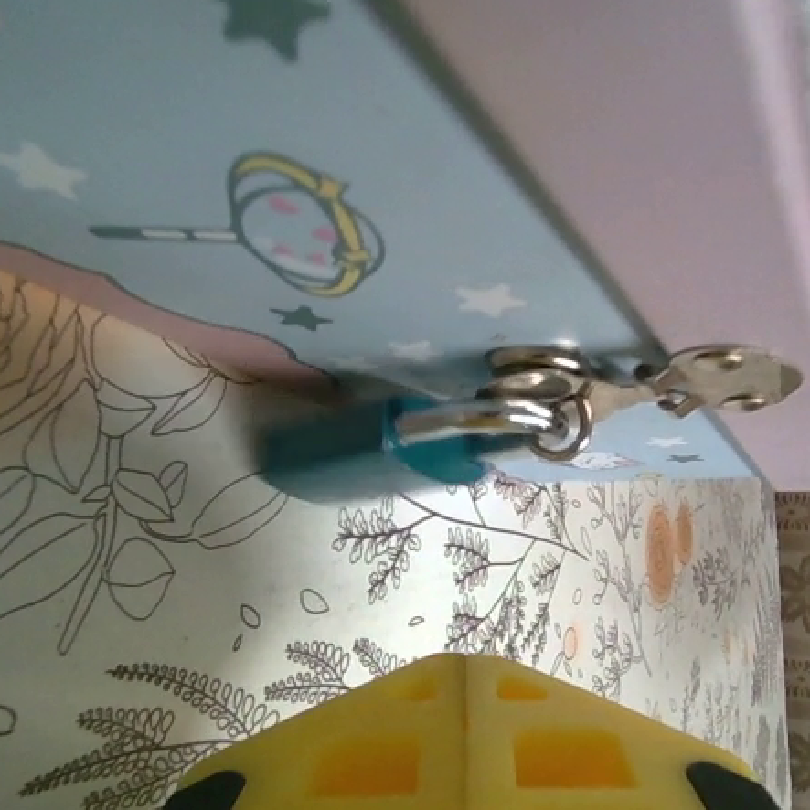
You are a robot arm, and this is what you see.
If you reflected this image in a mirror held along its side edge, would the reflection show the padlock at (339,448) to the right or left of the silver clasp at (719,377)?
A: left B: right
=> B
Passing an item from the spot of the padlock at (339,448) to the spot of the silver clasp at (719,377), which image direction does it move: right or left?
A: left B: right
=> B
